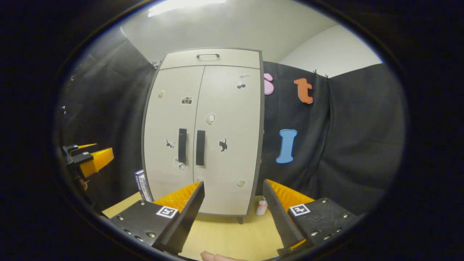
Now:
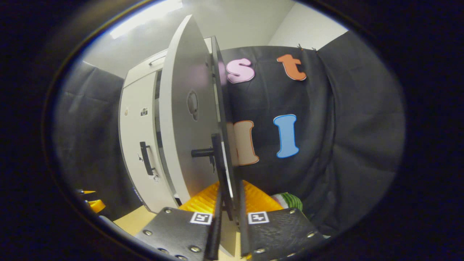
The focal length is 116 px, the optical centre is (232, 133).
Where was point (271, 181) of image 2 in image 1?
hidden
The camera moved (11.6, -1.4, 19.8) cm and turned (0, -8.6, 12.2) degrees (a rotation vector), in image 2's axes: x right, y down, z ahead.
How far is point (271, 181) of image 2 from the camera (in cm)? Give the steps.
Match in image 1: hidden, so can't triangulate
Estimated depth ≈ 72.0 cm
